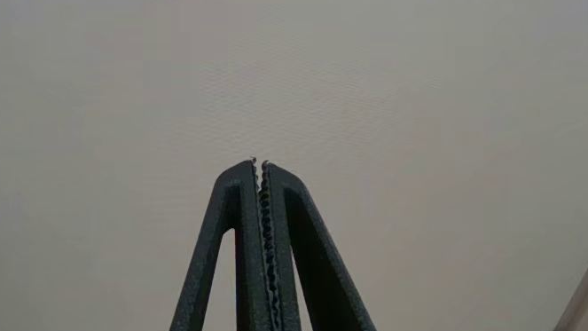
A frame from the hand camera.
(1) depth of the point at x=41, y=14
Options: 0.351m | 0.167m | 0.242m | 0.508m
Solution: 0.351m
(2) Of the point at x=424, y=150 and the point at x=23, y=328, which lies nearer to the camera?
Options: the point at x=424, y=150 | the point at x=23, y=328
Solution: the point at x=424, y=150
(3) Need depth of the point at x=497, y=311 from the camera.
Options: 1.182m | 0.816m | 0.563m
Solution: 0.563m
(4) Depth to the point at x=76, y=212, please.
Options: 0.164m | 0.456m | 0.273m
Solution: 0.456m
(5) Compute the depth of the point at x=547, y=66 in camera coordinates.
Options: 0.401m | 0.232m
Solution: 0.401m
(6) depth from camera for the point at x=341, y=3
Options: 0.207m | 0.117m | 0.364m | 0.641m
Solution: 0.364m
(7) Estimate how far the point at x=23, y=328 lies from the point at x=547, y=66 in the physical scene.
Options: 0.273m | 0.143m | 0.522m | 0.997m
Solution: 0.522m
